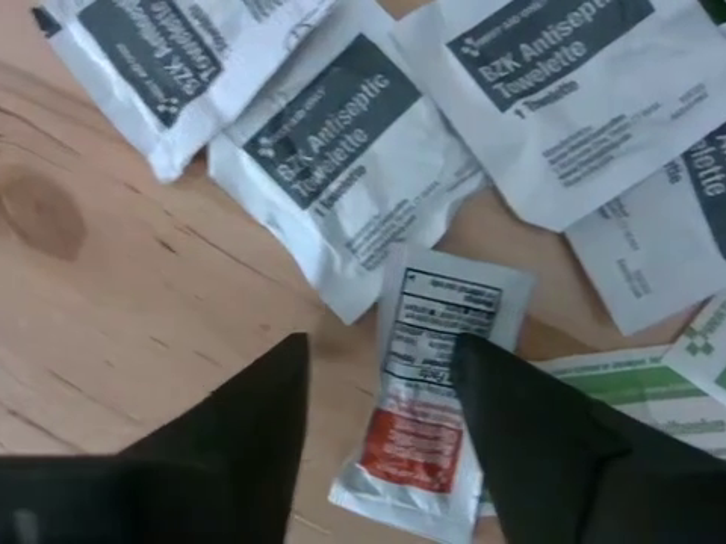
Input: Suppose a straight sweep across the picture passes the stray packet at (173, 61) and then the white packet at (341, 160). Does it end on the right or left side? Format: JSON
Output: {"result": "right"}
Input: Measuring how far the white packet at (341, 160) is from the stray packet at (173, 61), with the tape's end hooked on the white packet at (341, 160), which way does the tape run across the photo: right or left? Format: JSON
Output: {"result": "left"}
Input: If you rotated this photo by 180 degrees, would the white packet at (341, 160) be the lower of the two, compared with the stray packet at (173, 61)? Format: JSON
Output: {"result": "no"}
